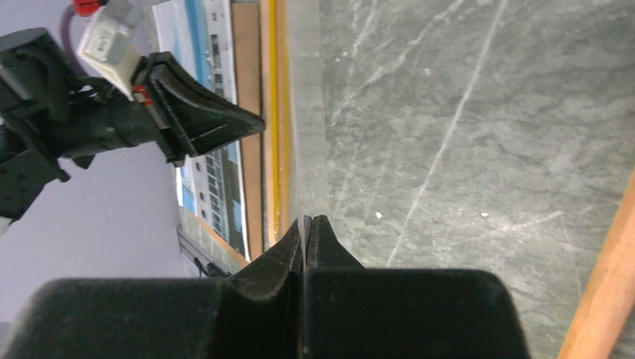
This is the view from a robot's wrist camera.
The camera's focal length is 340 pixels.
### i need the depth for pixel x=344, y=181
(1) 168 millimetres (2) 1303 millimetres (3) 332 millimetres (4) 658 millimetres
(3) 332 millimetres

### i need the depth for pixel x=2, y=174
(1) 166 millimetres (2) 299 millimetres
(2) 299 millimetres

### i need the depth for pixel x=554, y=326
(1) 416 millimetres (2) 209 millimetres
(2) 209 millimetres

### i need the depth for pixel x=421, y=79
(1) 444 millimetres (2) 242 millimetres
(2) 242 millimetres

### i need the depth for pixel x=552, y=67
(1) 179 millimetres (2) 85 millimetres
(1) 179 millimetres

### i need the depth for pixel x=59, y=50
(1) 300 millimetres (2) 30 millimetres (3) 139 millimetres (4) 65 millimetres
(1) 300 millimetres

